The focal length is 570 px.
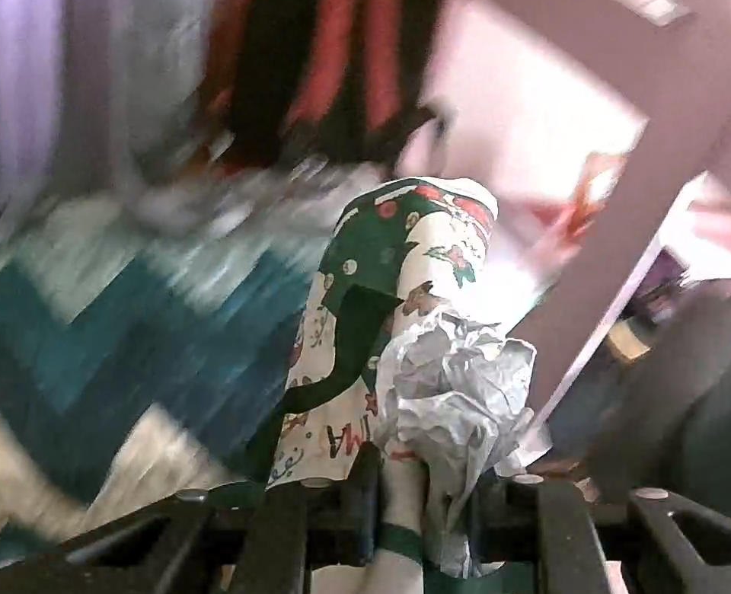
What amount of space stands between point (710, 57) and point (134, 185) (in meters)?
0.516

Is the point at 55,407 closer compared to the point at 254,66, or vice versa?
the point at 55,407

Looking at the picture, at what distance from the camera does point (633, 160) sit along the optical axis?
41.5 cm

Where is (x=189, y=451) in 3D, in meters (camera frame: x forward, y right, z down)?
(0.433, -0.143, 0.122)

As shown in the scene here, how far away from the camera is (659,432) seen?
453mm

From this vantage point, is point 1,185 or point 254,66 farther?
point 254,66

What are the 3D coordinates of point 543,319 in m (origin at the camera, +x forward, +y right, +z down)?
(0.536, 0.172, 0.021)

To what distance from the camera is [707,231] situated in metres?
1.166

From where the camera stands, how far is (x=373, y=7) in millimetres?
630

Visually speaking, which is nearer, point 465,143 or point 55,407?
point 55,407

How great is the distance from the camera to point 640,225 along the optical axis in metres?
0.424

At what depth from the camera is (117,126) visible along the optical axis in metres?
0.479

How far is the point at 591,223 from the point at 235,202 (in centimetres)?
38.8

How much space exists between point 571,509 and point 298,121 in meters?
0.642

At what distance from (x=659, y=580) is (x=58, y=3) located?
21.39 inches

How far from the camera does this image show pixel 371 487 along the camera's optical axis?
101 millimetres

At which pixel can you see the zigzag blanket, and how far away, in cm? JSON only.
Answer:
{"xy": [47, 344], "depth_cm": 47.2}

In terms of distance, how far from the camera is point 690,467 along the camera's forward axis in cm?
39.5
